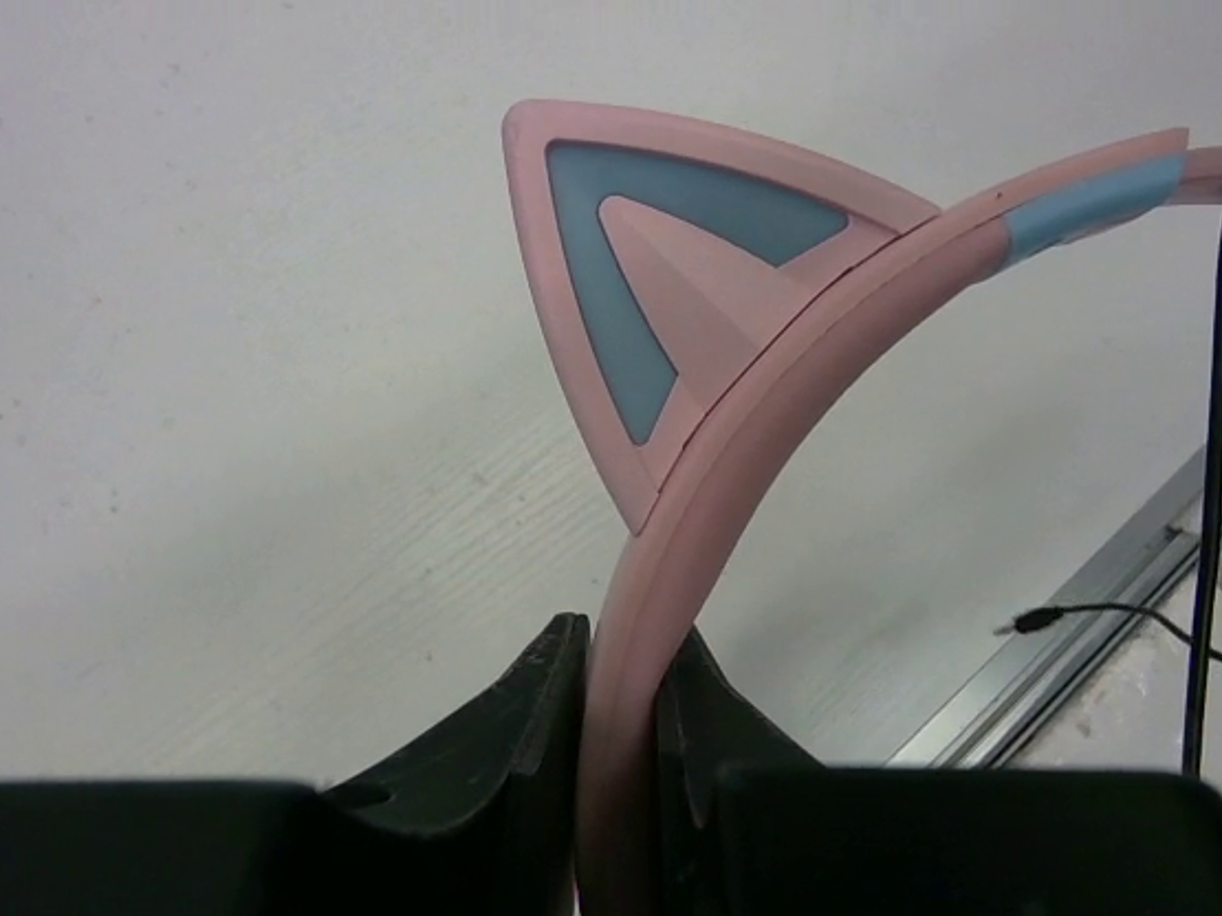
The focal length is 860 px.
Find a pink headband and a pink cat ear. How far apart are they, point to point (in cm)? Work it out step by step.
Pink headband: at (725, 274), depth ≈ 10.3 cm
Pink cat ear: at (677, 236), depth ≈ 10.2 cm
Offset across the image ≈ 0.7 cm
Depth offset = 10.3 - 10.2 = 0.1 cm
Distance = √(offset across the image² + depth offset²) = √(0.7² + 0.1²) = 0.7 cm
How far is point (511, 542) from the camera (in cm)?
36.6
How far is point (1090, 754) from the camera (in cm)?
39.1
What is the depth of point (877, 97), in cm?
44.2
